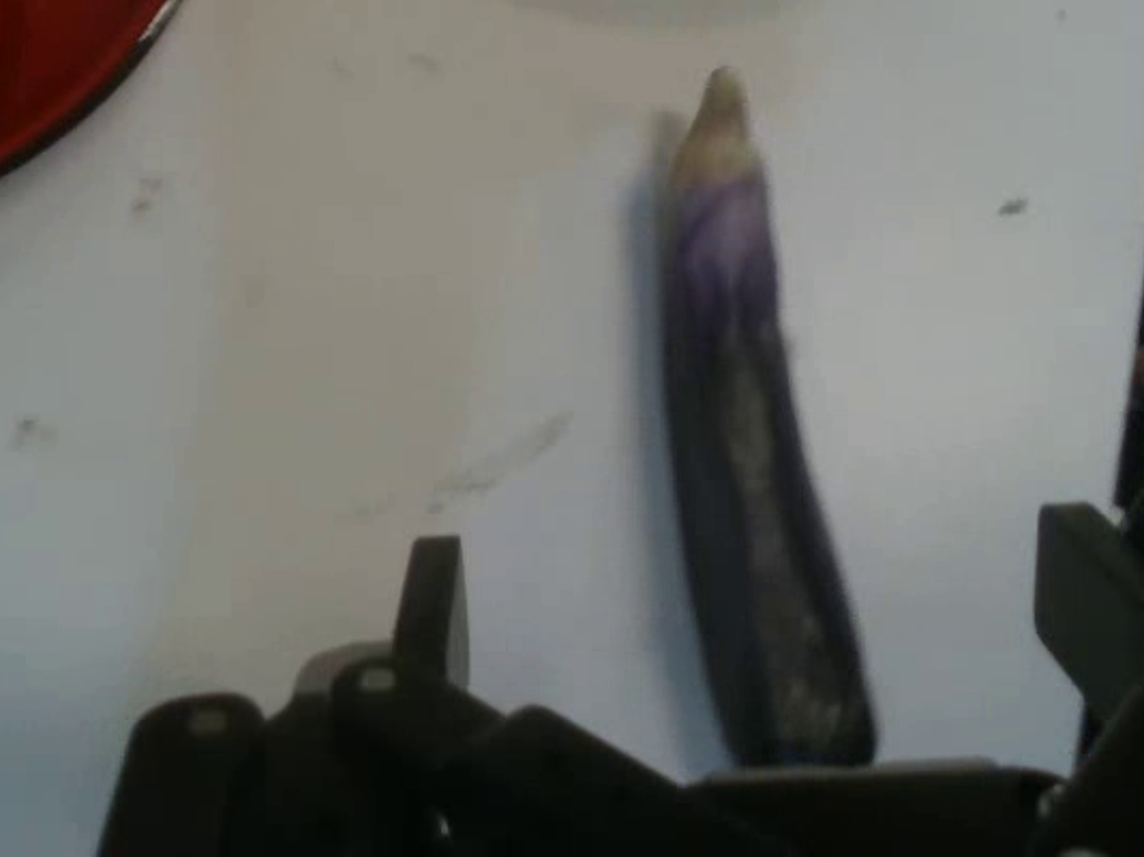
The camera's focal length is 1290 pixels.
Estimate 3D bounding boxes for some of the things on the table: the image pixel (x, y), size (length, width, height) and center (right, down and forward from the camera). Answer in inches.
1. purple eggplant: [785, 669], [7.6, 1.6, 1.3], [1.8, -0.2, 14.8] in

